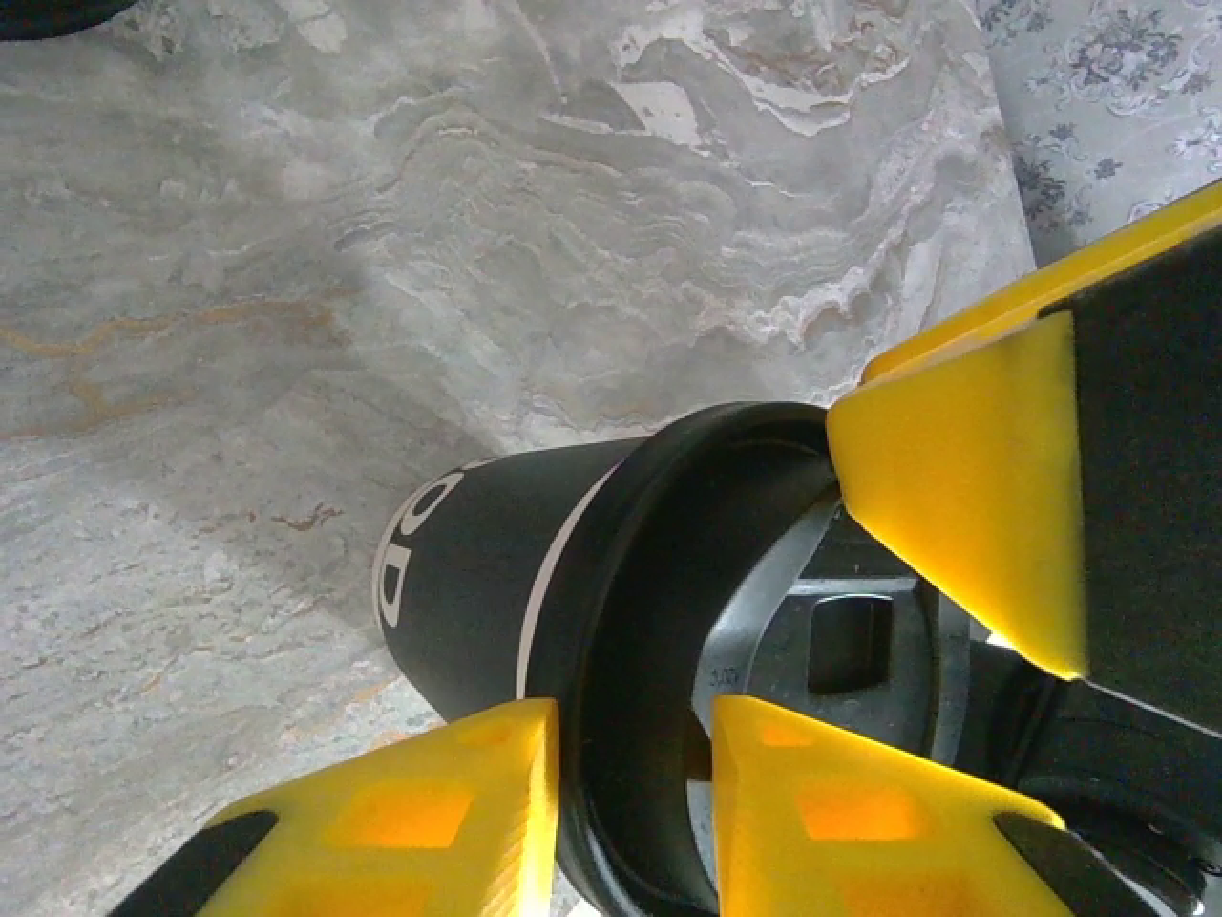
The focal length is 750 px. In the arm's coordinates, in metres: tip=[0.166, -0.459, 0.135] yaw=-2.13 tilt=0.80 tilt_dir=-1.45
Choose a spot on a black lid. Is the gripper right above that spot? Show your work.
Black lid: at (640, 554)
Where the gripper would land: (611, 733)
Error right in the image ≈ 0.007 m
Error up in the image ≈ 0.022 m
Image right, in the arm's axes = (cos(yaw), sin(yaw)) = (cos(-2.13), sin(-2.13)) = (-0.531, -0.848)
Image up, in the arm's axes = (-sin(yaw), cos(yaw)) = (0.848, -0.531)
Move = error right × image right + error up × image up = 0.007 × (-0.531, -0.848) + 0.022 × (0.848, -0.531) = (0.015, -0.018) m
Goal = tip + move = (0.166, -0.459) + (0.015, -0.018) = (0.181, -0.477) m
Distance to move = √(0.015² + (-0.018)²) = 0.023 m
Lined up (within 0.02 m)? 0.023 ≥ 0.02, so no
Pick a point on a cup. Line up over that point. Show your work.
Cup: at (478, 583)
Where the gripper would land: (611, 733)
Error right in the image ≈ 0.003 m
Error up in the image ≈ 0.014 m
Image right, in the arm's axes = (cos(yaw), sin(yaw)) = (cos(-2.13), sin(-2.13)) = (-0.531, -0.848)
Image up, in the arm's axes = (-sin(yaw), cos(yaw)) = (0.848, -0.531)
Move = error right × image right + error up × image up = 0.003 × (-0.531, -0.848) + 0.014 × (0.848, -0.531) = (0.010, -0.010) m
Goal = tip + move = (0.166, -0.459) + (0.010, -0.010) = (0.176, -0.469) m
Distance to move = √(0.010² + (-0.010)²) = 0.014 m
Lined up already (within 0.02 m)? 0.014 < 0.02, so yes
